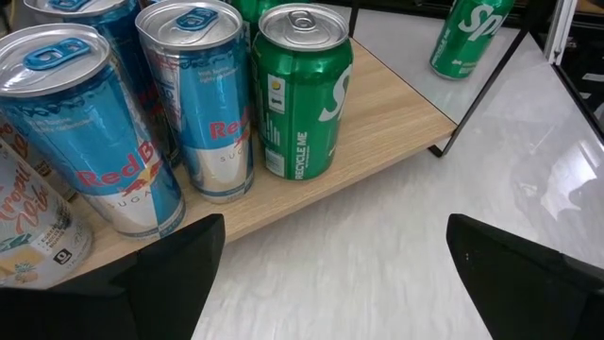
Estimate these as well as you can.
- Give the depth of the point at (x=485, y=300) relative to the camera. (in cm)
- The range from the camera to the point at (x=485, y=300) is 8.6cm.
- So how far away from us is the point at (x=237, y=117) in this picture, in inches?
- The point at (x=237, y=117) has a depth from the camera of 7.3in.
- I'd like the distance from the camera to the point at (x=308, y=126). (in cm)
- The depth of the point at (x=308, y=126) is 21.2cm.
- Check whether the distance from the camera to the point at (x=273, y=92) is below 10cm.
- No.
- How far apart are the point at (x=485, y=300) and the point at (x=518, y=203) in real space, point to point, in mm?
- Measured point to point, the point at (x=485, y=300) and the point at (x=518, y=203) are 290mm apart.
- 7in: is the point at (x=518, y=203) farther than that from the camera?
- Yes.
